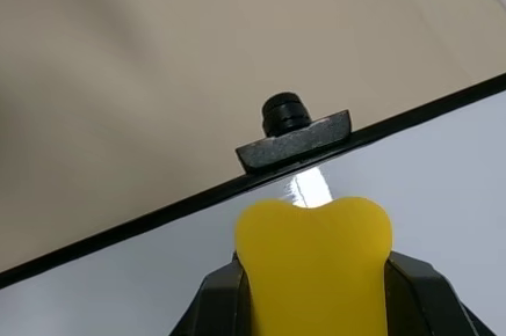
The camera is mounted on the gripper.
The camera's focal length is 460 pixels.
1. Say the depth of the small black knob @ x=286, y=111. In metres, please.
It's about 0.115 m away.
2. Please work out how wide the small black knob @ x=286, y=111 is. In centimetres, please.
1.1 cm or so.
